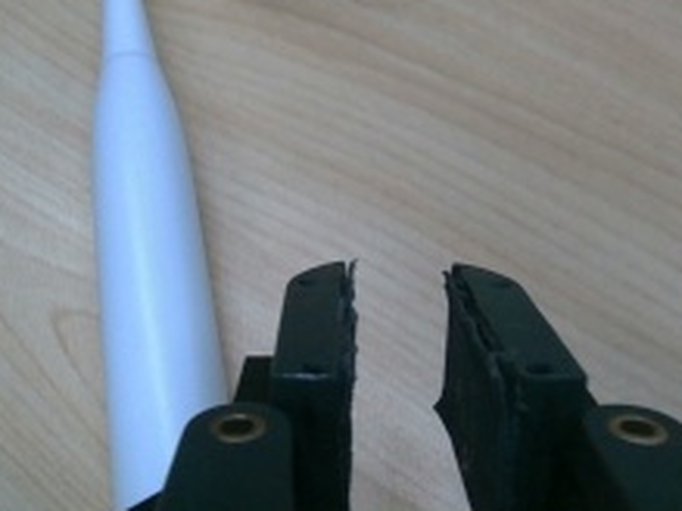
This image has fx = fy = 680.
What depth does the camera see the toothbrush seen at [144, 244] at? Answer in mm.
152 mm

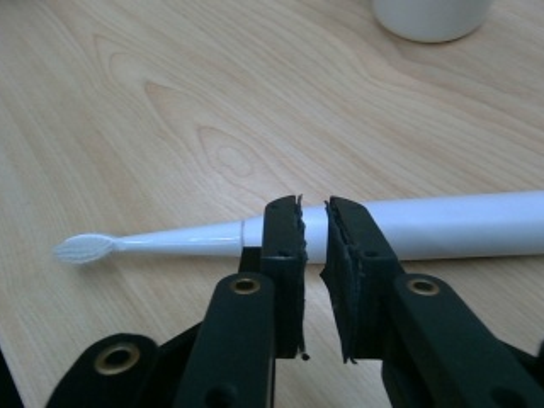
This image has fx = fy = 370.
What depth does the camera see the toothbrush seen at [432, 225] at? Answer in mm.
143 mm

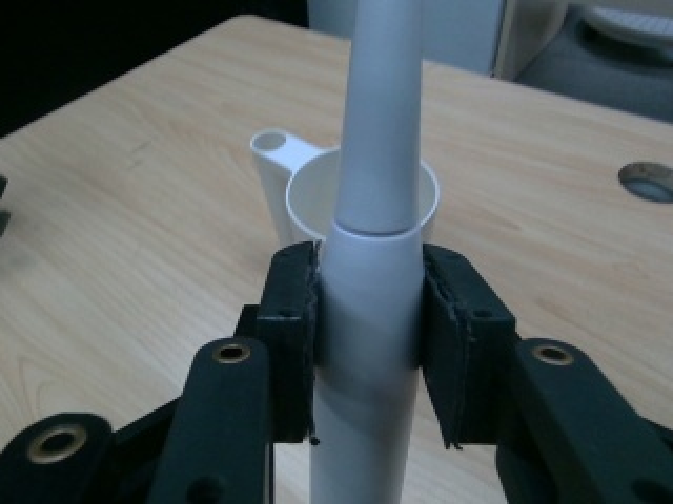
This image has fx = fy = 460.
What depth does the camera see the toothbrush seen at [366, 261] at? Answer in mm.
83 mm

